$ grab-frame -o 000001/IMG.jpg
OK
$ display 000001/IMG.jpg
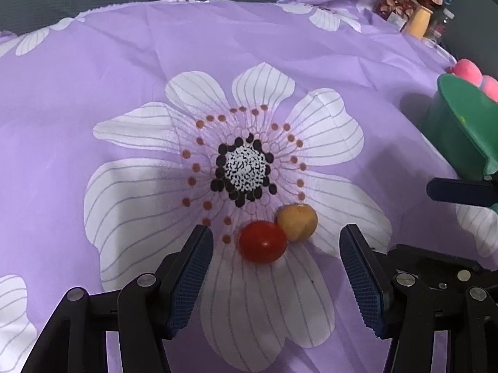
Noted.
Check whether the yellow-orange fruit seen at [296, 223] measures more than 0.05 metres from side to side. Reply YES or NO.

NO.

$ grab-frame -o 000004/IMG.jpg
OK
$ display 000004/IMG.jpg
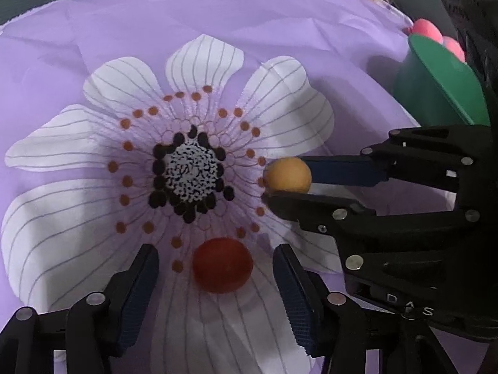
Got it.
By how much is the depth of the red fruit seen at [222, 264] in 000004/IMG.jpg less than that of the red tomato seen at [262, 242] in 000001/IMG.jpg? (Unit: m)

0.035 metres.

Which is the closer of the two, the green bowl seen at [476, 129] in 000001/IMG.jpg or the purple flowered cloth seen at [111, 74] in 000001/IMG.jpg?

The purple flowered cloth.

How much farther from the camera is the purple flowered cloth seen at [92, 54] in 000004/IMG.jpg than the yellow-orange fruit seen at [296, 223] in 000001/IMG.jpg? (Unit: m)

0.035 metres.

